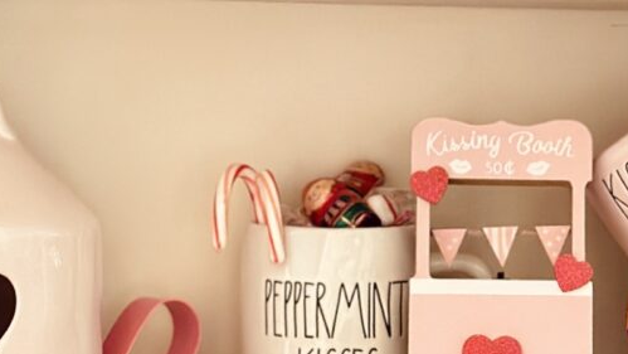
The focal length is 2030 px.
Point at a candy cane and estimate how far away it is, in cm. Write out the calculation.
Position in the image: (259, 205)
Opposite edges: (228, 168), (283, 260)
Size in the image = √((283 - 228)² + (260 - 168)²) = 107 px
Real size ≈ 5.9 cm
Distance from the camera = focal length × real size / size in the image = 2030 × 5.9 / 107 = 111.9 cm
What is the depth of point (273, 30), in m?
1.210
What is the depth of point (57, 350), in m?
1.083
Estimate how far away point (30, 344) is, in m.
1.073
